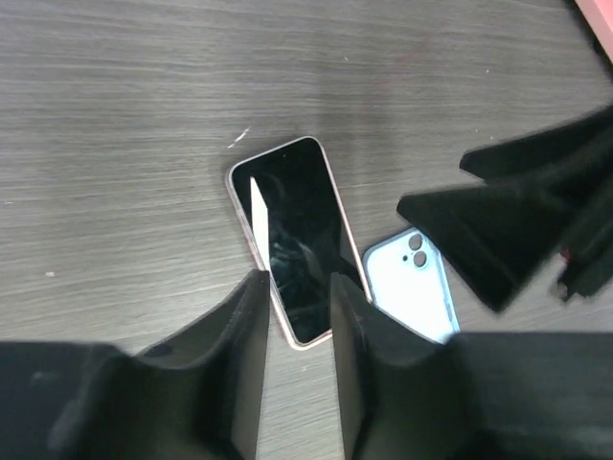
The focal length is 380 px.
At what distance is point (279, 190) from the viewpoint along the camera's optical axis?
0.278m

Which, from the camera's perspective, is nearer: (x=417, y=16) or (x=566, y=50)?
(x=417, y=16)

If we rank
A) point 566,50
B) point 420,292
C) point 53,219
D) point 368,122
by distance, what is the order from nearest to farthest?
point 53,219
point 368,122
point 420,292
point 566,50

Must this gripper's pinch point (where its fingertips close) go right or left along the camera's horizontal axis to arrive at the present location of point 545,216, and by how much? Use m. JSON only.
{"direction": "right", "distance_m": 0.101}

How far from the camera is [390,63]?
1.060 ft

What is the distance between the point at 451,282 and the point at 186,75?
1.008 ft

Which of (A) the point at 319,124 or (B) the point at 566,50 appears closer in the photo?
(A) the point at 319,124

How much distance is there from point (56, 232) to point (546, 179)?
0.280 m

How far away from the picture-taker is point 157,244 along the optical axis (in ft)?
0.892

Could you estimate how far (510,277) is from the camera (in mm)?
175

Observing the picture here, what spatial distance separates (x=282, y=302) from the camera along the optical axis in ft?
0.989

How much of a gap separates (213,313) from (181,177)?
0.647ft

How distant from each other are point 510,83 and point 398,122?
142 millimetres

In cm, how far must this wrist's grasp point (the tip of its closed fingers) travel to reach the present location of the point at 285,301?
15.8

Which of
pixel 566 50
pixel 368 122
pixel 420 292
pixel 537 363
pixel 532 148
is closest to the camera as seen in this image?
pixel 537 363

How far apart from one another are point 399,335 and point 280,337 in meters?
0.250

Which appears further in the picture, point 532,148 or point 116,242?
point 116,242

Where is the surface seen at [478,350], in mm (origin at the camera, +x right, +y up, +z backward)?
(16, -11, -34)

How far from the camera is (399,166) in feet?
1.117

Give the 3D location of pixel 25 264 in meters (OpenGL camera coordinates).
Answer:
(-0.184, -0.021, -0.243)

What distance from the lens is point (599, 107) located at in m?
0.431

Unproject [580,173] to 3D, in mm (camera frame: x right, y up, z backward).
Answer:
(101, 21, -137)

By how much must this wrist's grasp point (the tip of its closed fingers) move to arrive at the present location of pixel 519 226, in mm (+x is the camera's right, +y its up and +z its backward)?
(98, 21, -17)

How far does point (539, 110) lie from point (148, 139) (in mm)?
388

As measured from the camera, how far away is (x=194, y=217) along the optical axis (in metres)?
0.279

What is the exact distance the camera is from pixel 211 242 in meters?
0.286

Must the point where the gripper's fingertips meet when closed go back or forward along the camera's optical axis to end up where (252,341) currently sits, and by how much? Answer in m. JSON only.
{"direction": "back", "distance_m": 0.060}
